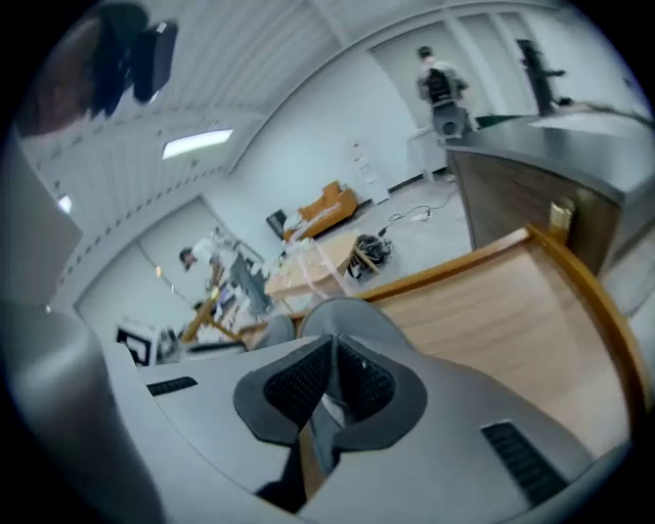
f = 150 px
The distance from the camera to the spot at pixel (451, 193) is 1.5 m.
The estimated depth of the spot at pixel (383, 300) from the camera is 0.2 m.
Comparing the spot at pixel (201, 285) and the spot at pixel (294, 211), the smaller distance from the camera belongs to the spot at pixel (201, 285).
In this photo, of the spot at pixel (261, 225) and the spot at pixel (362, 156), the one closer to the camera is the spot at pixel (362, 156).
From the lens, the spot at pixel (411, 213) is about 1.7 m away.
